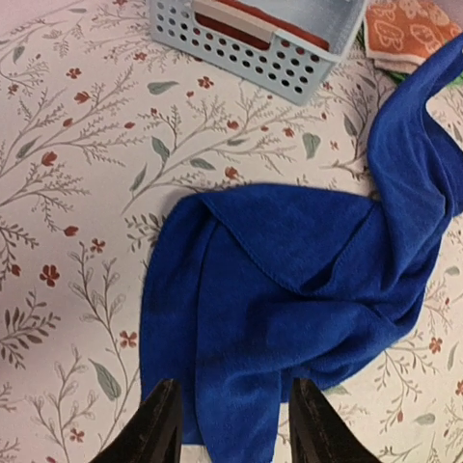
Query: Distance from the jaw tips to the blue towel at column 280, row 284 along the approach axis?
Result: 14.7 cm
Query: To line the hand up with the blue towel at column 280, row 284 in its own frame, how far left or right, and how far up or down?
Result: Right: 3.4 cm, then down: 6.2 cm
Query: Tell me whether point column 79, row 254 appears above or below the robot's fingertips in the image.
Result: Above
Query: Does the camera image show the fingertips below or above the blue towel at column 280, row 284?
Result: Below
